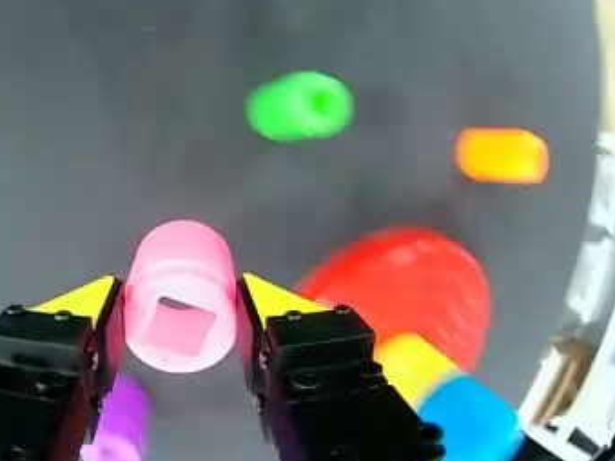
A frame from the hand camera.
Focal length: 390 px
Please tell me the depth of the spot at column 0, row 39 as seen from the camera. That's 0.126 m.
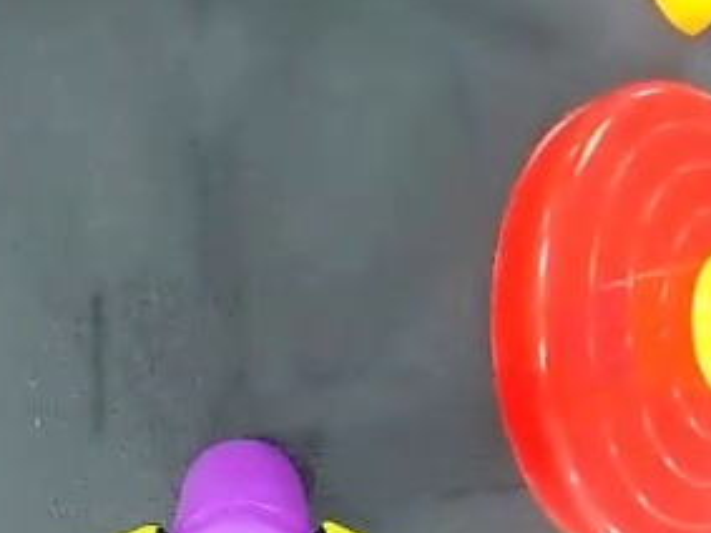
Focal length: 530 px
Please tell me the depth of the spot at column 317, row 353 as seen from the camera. That's 0.145 m.
